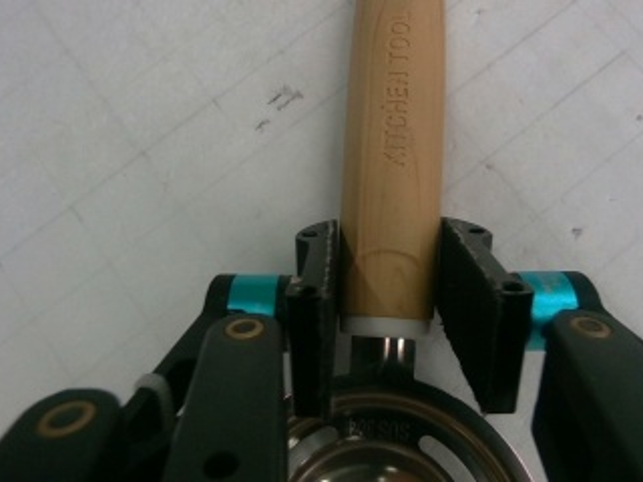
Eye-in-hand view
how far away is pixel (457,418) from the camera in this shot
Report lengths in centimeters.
7.7 cm or so.
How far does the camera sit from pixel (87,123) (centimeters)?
Close to 12.0 cm.
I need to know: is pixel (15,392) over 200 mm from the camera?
no
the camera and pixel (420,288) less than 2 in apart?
no
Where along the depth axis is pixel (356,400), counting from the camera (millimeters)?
Close to 80 mm.
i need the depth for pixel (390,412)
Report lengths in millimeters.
Roughly 79 mm from the viewpoint.
